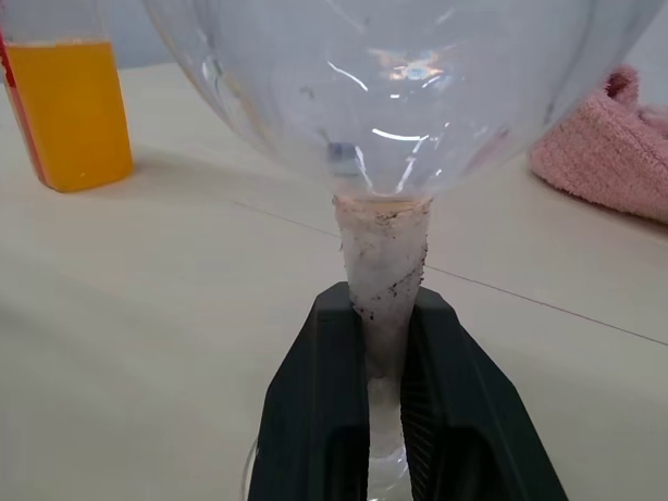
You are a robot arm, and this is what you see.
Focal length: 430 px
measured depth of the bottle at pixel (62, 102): 24.9 cm
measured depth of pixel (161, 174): 30.8 cm
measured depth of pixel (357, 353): 6.7 cm
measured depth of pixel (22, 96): 24.0 cm
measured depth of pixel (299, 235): 23.6 cm
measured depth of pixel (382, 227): 6.6 cm
